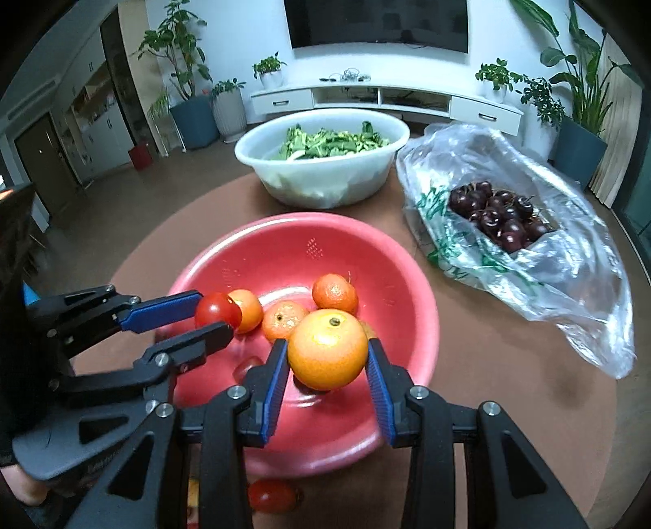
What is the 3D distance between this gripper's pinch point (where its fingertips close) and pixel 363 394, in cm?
5.2

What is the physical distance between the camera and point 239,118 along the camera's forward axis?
173.0cm

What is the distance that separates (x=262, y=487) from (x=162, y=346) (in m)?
0.101

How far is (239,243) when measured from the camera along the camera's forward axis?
203 mm

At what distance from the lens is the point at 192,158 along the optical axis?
184.3 cm

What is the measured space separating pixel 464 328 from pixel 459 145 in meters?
0.190

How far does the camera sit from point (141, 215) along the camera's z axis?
1.370 m

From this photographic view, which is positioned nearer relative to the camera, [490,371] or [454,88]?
[490,371]

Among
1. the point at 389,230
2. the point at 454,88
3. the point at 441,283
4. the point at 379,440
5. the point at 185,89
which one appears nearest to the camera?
the point at 379,440

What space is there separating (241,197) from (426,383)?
352 millimetres

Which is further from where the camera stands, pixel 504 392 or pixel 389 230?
pixel 389 230

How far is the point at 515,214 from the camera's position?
21.5 cm

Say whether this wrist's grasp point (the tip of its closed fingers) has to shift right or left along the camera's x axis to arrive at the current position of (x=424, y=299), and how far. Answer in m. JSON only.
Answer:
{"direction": "right", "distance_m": 0.060}

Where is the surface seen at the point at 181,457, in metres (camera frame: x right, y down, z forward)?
(-0.046, 0.055, 0.054)

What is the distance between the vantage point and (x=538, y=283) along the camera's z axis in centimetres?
14.6

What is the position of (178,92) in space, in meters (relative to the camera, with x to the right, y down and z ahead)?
(-1.411, -1.810, 1.533)

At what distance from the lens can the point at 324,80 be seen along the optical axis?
147.0cm

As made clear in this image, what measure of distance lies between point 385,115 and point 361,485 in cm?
44.4

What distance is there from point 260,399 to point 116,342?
0.265m

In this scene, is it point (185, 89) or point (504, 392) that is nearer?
point (504, 392)

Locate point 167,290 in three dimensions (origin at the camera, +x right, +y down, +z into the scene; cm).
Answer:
(-18.9, 1.0, 25.2)

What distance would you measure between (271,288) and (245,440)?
170 mm

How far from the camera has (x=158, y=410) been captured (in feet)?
0.203

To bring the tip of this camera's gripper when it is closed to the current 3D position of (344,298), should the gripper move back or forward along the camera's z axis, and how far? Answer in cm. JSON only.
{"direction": "forward", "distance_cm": 5.4}

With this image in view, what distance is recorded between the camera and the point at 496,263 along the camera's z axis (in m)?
0.162

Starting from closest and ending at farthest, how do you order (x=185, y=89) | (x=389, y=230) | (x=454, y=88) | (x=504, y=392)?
(x=504, y=392) < (x=389, y=230) < (x=454, y=88) < (x=185, y=89)

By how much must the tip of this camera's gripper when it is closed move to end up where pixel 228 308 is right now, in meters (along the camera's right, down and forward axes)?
(-0.060, -0.021, 0.012)
